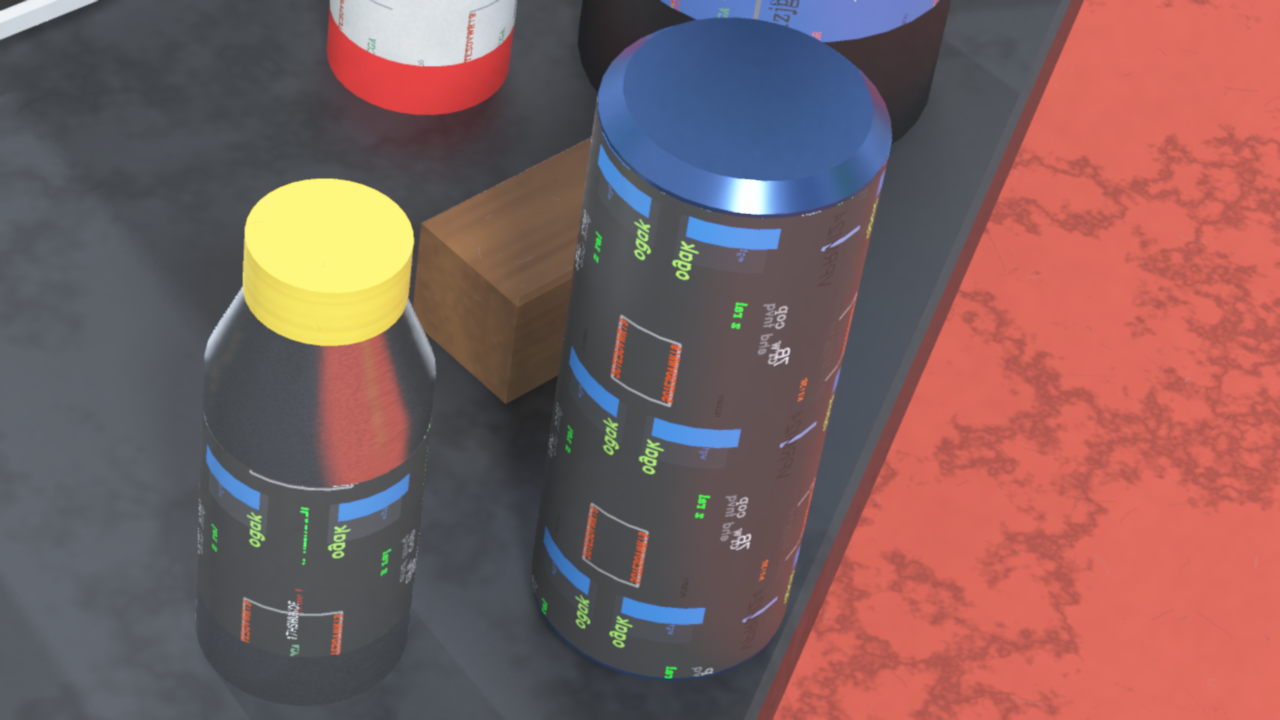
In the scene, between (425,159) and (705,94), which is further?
(425,159)

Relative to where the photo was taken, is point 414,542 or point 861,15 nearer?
point 414,542

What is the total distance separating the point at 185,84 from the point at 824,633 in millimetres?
975

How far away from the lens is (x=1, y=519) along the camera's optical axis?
0.67 m

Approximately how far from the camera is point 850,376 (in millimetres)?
727

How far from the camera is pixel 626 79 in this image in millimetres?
580

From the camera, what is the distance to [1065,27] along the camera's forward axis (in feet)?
2.79

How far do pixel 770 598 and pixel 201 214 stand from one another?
17.4 cm

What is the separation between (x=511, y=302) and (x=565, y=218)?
0.093 ft

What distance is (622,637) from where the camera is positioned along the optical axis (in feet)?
2.12

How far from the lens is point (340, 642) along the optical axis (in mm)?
631

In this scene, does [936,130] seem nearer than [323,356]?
No

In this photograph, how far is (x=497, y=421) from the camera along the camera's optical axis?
0.70m

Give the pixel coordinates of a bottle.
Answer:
(314,450)

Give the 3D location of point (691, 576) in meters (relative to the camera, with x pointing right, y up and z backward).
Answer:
(0.010, -0.042, -0.631)

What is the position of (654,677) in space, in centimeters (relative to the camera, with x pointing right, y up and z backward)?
(0.3, -6.3, -65.2)

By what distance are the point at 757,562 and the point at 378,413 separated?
8.7 cm

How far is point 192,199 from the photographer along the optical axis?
0.74 m
